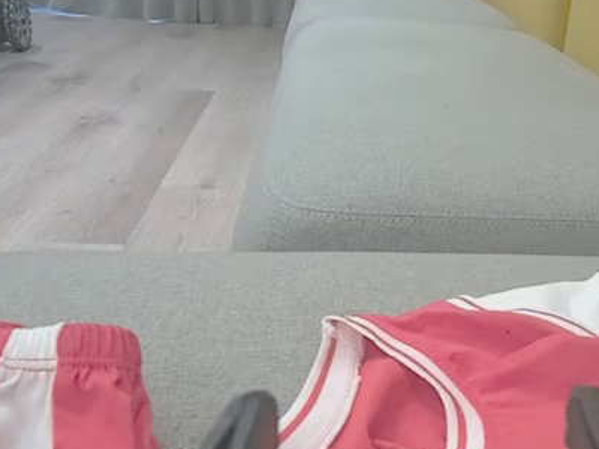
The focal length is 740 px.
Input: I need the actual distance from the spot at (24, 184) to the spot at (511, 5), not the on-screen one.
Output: 1.19 m
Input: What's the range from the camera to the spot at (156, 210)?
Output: 1.43 m
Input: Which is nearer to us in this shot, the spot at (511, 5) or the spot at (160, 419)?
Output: The spot at (160, 419)
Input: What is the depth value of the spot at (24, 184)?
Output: 1.55 m
